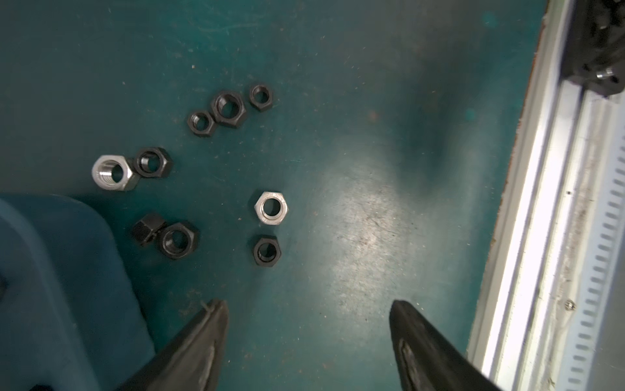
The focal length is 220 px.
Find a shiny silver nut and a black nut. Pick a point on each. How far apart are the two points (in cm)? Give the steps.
Shiny silver nut: at (109, 163), depth ≈ 15.3 cm
Black nut: at (170, 247), depth ≈ 15.8 cm
Difference across the image ≈ 6.9 cm
Depth difference = 15.8 − 15.3 = 0.5 cm
Total distance = √(difference across the image² + depth difference²) = √(6.9² + 0.5²) = 6.9 cm
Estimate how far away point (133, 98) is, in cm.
15.8
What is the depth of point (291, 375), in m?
0.183
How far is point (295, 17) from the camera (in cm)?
17.4
